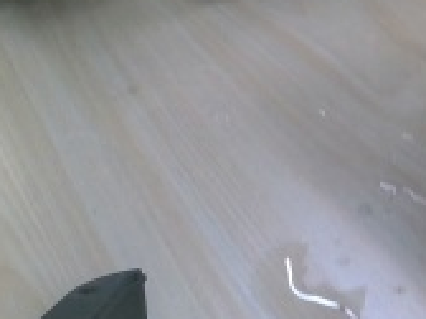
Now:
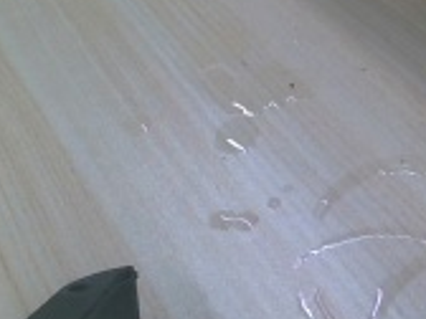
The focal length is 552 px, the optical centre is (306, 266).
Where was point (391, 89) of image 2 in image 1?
[423, 309]
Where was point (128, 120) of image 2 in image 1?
out of view
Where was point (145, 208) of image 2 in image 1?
out of view
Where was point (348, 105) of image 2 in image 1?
out of view
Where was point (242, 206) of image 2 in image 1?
out of view
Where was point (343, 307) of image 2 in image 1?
out of view
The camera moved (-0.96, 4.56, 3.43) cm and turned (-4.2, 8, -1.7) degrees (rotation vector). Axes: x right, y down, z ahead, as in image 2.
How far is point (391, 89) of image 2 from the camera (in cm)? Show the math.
Match in image 1: (423, 309)
Lens distortion: small
Without the rotation = (423, 309) rotated by (4.2, -8, 1.7) degrees = (343, 270)
Disparity in y = 270 - 89 = 181 px
Pixels from centre = 270 - 266 = 4 px
Depth = (focal length × move down - pixels from centre × move ahead) / disparity = (552 × 4.56 - 4 × 3.43) / 181 = (2517.12 - 13.72) / 181 = 2503.4 / 181 = 13.8 cm
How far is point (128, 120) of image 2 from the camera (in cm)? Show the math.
Match in image 1: out of view, so can't triangulate
Depth ≈ 13.4 cm
